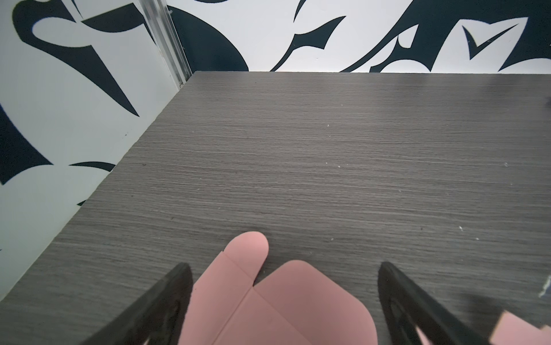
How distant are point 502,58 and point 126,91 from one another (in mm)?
698

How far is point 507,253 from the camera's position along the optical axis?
6.31 inches

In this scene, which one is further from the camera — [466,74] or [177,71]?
[177,71]

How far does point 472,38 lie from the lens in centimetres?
35.1

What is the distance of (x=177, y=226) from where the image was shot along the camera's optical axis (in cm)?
19.4

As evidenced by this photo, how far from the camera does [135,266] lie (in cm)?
17.1

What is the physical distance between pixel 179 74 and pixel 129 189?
0.310m

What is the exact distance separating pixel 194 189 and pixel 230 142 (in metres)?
0.080

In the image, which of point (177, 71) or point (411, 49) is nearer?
point (411, 49)

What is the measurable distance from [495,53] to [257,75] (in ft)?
1.495

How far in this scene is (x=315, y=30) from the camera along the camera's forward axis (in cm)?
37.5

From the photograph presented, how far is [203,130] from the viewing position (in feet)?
0.958

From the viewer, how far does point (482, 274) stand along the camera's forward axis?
152 mm

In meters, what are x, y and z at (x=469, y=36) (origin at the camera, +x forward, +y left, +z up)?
(0.350, -0.342, 0.219)

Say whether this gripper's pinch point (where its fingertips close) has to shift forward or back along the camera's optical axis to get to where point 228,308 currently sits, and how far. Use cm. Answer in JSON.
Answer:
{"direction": "forward", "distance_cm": 5.4}

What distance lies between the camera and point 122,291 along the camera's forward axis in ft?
0.522

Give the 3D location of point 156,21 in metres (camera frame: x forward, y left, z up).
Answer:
(0.373, 0.245, 0.259)

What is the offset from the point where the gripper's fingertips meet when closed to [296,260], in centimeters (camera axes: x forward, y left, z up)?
(6.1, -1.2, -2.2)

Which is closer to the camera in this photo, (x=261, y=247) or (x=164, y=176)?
(x=261, y=247)

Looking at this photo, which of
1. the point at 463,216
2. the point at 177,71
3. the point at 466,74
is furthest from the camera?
the point at 177,71

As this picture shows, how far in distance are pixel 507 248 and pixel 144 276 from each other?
310 millimetres

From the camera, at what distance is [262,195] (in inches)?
8.32

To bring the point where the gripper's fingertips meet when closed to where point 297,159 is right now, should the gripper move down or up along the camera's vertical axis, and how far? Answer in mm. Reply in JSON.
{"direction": "up", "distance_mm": 57}

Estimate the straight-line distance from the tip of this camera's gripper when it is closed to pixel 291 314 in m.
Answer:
0.074

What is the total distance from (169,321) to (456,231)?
0.225m

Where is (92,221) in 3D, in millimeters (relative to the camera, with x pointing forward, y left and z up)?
(203, 201, -56)

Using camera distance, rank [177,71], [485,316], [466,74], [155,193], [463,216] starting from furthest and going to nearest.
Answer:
1. [177,71]
2. [466,74]
3. [155,193]
4. [463,216]
5. [485,316]
